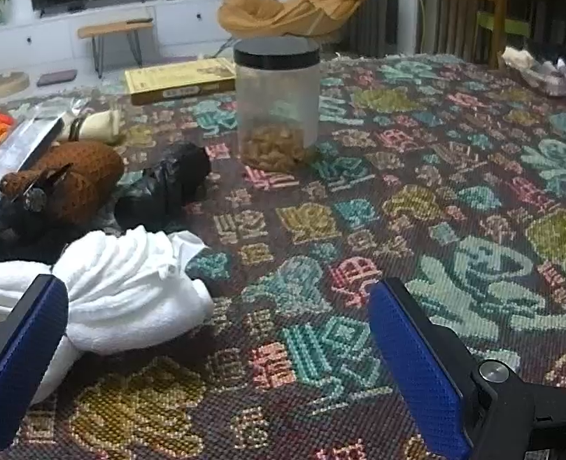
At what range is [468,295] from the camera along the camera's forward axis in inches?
11.19

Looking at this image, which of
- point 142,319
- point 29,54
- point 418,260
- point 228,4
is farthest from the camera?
point 29,54

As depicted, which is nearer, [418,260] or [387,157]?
[418,260]

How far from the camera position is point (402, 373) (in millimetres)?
96

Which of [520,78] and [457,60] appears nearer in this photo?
[457,60]

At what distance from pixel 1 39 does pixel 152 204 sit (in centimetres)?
288.4

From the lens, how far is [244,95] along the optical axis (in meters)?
0.393

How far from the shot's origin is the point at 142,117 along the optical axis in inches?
21.02

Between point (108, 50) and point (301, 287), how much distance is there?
2.727 meters

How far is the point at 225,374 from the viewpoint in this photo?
0.234 metres

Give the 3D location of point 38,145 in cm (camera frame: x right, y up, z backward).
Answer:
(-22.1, 7.2, -34.1)

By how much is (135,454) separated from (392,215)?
0.874 ft

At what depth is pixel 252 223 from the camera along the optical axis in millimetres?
352

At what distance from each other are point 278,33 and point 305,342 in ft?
6.401

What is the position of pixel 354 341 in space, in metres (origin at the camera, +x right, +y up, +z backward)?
(0.044, -0.067, -0.252)

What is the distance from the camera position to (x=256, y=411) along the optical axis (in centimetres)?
21.3

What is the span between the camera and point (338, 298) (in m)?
0.287

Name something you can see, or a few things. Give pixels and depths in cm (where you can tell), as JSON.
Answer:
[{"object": "clear jar", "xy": [276, 103]}, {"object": "brown plush", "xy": [73, 180], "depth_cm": 31.7}, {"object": "yellow flat box", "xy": [182, 82], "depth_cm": 59.4}]
